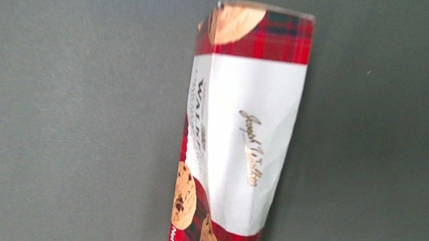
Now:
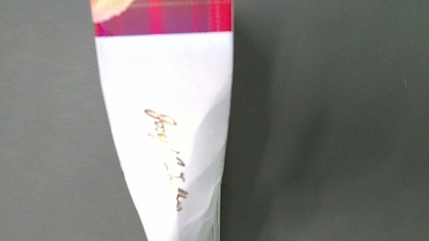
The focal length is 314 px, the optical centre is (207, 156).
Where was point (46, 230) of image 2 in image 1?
[34, 240]
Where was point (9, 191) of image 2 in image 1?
out of view
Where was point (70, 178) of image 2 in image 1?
[53, 187]
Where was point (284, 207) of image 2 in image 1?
hidden
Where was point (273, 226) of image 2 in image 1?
hidden
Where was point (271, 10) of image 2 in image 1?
hidden
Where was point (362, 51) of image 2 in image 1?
[322, 41]
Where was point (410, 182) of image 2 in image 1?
[384, 165]
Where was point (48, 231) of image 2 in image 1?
out of view
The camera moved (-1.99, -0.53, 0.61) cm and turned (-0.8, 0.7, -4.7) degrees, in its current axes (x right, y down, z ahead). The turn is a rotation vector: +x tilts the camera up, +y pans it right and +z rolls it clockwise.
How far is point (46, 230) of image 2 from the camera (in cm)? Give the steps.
In image 1: (34, 240)
Lens distortion: small
Without the rotation = (34, 240) rotated by (0.8, -0.7, 4.7) degrees = (23, 221)
Parallax in x = 23 - 46 = -23 px
Pixels from centre = 23 - 207 = -184 px
Depth = (focal length * move right - pixels from centre * move ahead) / parallax = (314 * (-1.99) - (-184) * 0.61) / (-23) = (-624.86 - (-112.24)) / (-23) = -512.62 / (-23) = 22.3 cm
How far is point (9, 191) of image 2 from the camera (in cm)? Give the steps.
In image 1: out of view, so can't triangulate
Estimated depth: about 21.5 cm
